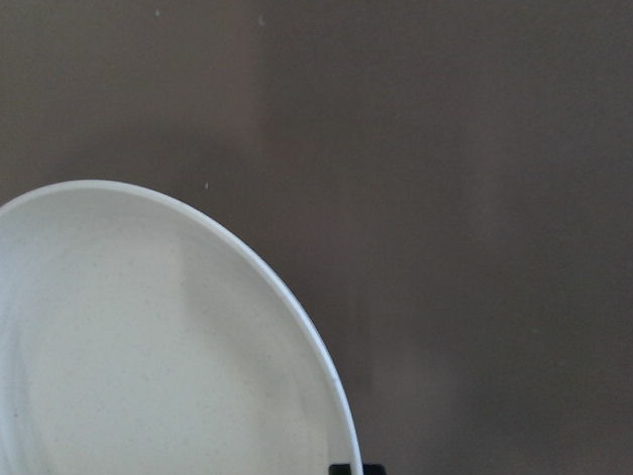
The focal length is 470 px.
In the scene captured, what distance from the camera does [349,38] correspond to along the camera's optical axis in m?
0.177

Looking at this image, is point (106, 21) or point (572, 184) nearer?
point (572, 184)

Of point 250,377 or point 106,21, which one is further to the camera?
point 106,21

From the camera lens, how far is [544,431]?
17.1 cm

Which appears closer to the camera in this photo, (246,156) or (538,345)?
(538,345)

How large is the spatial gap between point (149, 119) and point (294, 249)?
0.297ft

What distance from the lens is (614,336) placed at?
0.159 metres

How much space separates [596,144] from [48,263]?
211mm

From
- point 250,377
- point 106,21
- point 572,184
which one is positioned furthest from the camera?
point 106,21

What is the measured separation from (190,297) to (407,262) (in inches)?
3.35

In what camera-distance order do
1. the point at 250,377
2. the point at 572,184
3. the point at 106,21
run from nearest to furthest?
the point at 572,184 → the point at 250,377 → the point at 106,21

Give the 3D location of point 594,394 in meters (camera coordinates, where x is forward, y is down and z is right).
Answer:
(0.164, 0.055, 0.098)

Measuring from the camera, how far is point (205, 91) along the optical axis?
20.1 cm

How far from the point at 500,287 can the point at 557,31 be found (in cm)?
8.9

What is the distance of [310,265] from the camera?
0.640 feet

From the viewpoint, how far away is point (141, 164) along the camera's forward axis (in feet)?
0.716

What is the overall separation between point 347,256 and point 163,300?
0.247ft

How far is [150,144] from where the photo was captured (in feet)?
0.704

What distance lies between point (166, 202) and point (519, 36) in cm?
13.6

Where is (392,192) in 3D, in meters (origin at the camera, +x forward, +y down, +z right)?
(0.179, -0.017, 0.029)

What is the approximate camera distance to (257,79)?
0.630 feet

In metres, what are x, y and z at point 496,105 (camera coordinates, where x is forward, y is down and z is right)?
(0.162, -0.046, 0.063)

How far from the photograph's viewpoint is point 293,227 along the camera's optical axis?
0.195m
